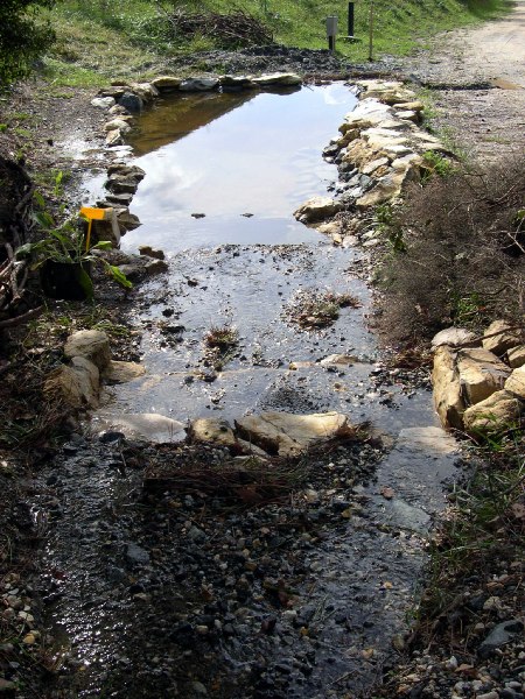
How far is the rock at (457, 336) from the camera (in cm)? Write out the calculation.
Endpoints: (431, 340), (477, 339)
Actual size ≈ 34.9 cm
Size in the image = √((477 − 431)² + (340 − 339)²) = 46 px
Focal length ≈ 840 px
Distance = focal length × actual size ÷ size in the image = 840 × 34.9 ÷ 46 = 637.3 cm
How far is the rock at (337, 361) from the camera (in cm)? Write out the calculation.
Endpoints: (319, 361), (358, 358)
Actual size ≈ 30.5 cm
Size in the image = √((358 − 319)² + (361 − 358)²) = 39 px
Distance = focal length × actual size ÷ size in the image = 840 × 30.5 ÷ 39 = 656.9 cm
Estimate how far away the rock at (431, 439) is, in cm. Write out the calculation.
Endpoints: (397, 441), (458, 443)
Actual size ≈ 38.8 cm
Size in the image = √((458 − 397)² + (443 − 441)²) = 61 px
Distance = focal length × actual size ÷ size in the image = 840 × 38.8 ÷ 61 = 534.3 cm
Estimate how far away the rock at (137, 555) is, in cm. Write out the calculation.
Endpoints: (125, 555), (149, 555)
Actual size ≈ 12.2 cm
Size in the image = 149 − 125 = 24 px
Distance = focal length × actual size ÷ size in the image = 840 × 12.2 ÷ 24 = 427.0 cm
